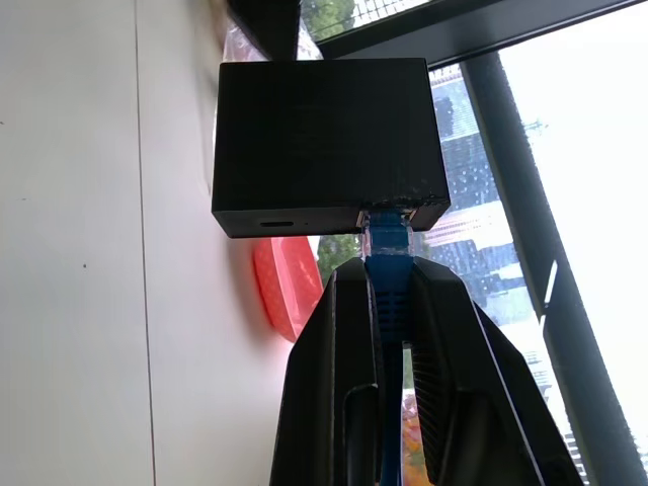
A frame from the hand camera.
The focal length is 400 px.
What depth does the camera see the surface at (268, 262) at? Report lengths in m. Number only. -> 0.428
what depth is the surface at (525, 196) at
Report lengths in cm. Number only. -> 86.1
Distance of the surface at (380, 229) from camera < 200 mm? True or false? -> True
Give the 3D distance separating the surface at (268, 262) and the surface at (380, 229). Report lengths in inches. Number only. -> 13.4
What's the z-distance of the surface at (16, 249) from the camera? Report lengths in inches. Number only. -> 7.2
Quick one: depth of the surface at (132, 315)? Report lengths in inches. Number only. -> 9.8
